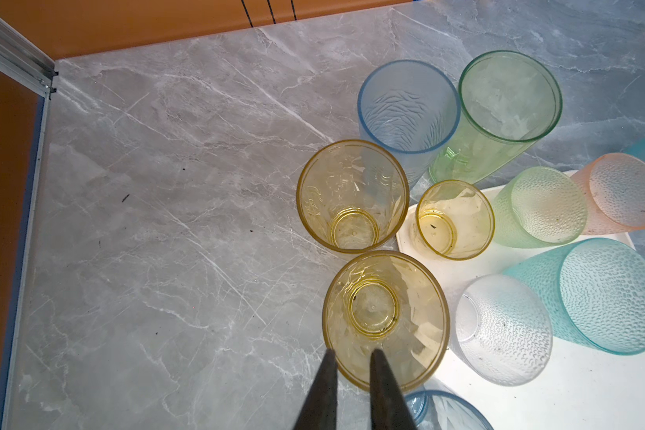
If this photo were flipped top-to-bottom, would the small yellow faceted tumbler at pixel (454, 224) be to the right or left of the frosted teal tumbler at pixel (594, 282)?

left

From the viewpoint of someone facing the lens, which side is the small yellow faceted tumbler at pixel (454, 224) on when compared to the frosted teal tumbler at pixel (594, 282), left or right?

right

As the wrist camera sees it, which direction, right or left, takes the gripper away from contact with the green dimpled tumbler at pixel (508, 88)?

left

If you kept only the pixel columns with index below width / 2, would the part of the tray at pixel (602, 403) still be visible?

no

